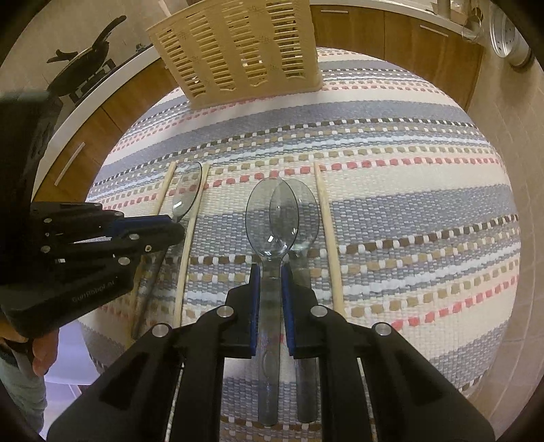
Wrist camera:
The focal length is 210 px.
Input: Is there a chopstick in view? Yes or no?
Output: yes
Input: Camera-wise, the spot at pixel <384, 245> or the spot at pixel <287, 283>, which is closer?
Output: the spot at pixel <287, 283>
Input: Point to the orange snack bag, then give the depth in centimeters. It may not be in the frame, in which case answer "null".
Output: null
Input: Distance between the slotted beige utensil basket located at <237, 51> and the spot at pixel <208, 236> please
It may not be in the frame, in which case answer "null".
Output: about 19.6 cm
